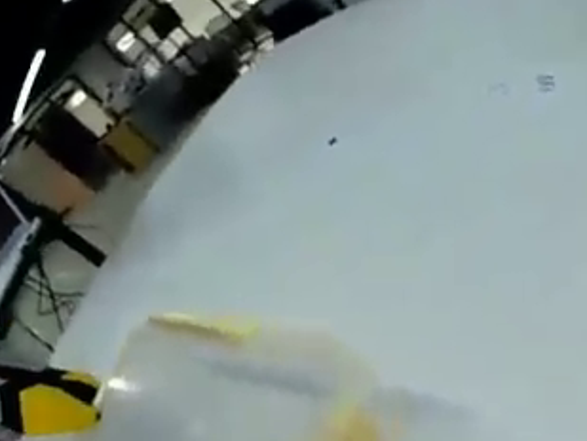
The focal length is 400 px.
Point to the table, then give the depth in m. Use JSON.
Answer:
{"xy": [574, 236], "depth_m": 0.174}

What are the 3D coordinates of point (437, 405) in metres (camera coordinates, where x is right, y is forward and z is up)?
(0.068, 0.162, -0.082)

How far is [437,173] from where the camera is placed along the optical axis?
274mm

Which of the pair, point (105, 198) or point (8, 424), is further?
point (105, 198)

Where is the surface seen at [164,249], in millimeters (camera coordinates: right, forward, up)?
(-168, 507, -34)

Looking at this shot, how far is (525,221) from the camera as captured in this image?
0.658 feet

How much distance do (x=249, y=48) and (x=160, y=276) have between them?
548.1 centimetres

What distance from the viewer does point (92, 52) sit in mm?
4921

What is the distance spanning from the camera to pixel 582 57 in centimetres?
26.2

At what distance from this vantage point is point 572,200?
0.188 meters

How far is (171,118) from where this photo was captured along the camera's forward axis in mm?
5097

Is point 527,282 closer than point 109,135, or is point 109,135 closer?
point 527,282

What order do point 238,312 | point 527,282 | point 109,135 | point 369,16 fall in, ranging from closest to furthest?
point 527,282
point 238,312
point 369,16
point 109,135

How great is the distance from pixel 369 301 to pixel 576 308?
4.74 inches

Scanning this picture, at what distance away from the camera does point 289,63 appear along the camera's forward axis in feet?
2.558

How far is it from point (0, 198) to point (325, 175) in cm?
62.6

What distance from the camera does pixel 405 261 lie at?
0.237 metres

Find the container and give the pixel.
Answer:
(213,407)

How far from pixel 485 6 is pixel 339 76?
0.232 m
